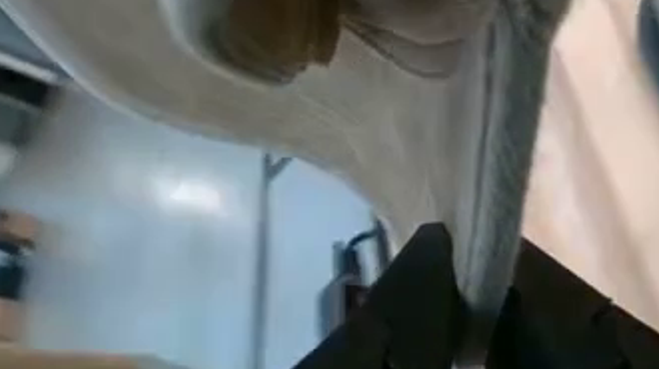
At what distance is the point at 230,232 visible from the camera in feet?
10.227

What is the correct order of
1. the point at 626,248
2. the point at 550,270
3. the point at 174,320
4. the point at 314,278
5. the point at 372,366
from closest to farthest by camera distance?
1. the point at 372,366
2. the point at 550,270
3. the point at 626,248
4. the point at 314,278
5. the point at 174,320

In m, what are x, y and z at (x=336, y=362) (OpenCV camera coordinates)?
(0.001, 0.017, 0.062)

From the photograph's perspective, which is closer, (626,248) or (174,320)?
(626,248)

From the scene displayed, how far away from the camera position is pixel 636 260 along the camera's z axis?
1.048 feet

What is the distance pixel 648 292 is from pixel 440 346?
0.288m

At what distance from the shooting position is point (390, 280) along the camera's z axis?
81mm

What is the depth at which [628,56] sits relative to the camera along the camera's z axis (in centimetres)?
36.3

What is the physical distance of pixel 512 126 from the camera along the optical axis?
6.9 centimetres

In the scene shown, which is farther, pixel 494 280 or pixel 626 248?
pixel 626 248

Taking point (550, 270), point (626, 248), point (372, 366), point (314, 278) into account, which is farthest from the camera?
point (314, 278)

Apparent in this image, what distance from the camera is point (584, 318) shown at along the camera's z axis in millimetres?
68

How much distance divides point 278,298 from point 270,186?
0.611 metres

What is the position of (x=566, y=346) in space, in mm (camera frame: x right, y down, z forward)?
(24, 16, 63)

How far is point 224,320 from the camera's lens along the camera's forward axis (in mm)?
2829

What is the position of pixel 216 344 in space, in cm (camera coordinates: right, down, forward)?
(-46.2, 66.4, 280.4)

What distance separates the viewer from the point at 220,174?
3490 millimetres

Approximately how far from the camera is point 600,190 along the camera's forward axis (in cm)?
35.2

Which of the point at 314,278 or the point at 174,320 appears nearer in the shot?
the point at 314,278

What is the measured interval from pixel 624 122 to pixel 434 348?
1.094 ft

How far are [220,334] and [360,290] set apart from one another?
2467mm

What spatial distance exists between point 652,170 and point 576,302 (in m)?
0.293
